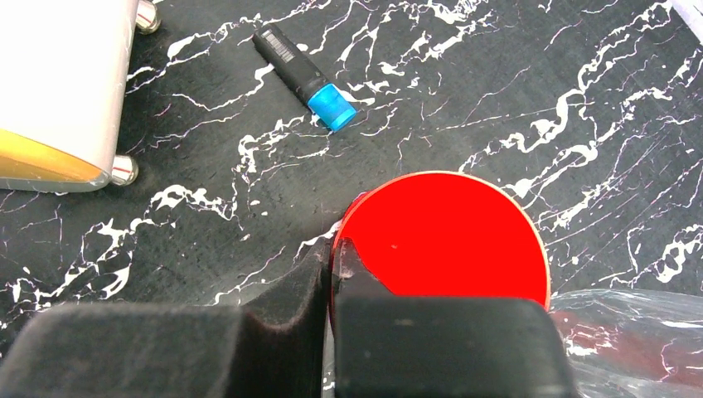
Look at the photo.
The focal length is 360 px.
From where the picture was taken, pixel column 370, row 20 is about thirteen inches away.
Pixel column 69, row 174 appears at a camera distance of seven inches.
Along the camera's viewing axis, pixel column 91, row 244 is eleven inches out.
